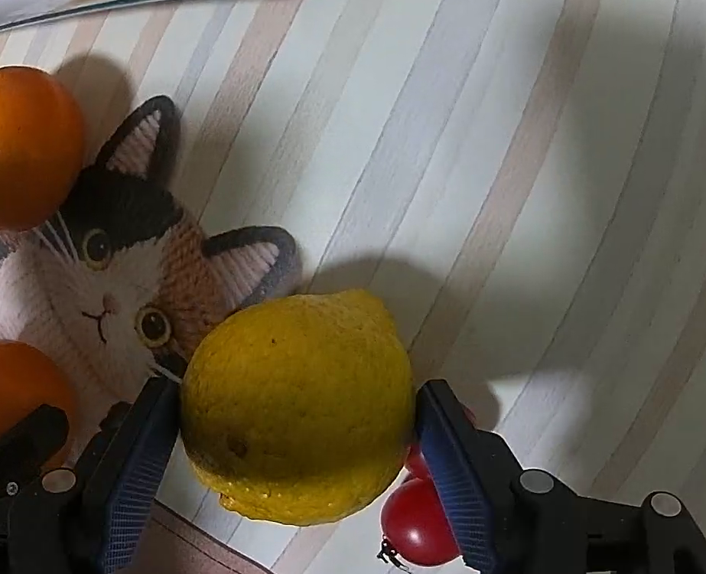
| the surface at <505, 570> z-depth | 6.3 cm |
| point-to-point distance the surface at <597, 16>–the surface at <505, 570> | 15.8 cm |
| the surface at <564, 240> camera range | 13.7 cm |
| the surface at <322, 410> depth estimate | 9.2 cm |
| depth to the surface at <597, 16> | 12.5 cm |
